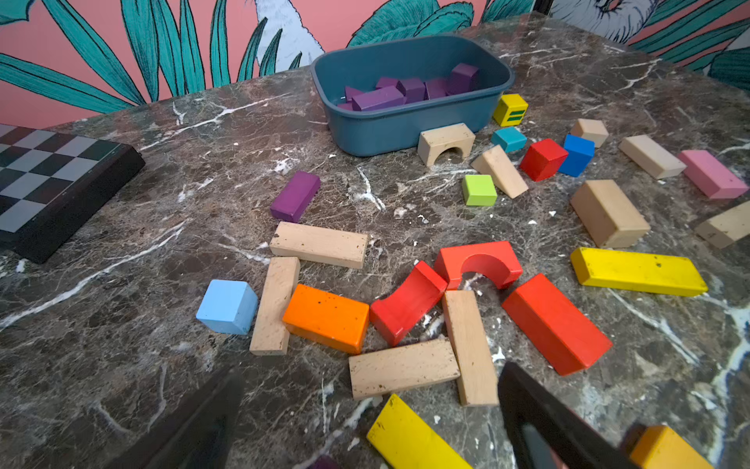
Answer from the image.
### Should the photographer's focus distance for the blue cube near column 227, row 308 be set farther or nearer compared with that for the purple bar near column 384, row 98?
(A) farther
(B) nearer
(B) nearer

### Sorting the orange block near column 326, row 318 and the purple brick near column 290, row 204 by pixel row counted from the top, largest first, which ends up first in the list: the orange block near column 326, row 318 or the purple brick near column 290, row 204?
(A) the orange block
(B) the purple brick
(A) the orange block

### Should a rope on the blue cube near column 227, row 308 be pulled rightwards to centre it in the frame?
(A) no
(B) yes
(B) yes

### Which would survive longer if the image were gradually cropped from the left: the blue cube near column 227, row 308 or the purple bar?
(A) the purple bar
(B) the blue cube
(A) the purple bar

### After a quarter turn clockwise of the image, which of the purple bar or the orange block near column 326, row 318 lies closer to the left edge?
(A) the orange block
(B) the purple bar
(A) the orange block

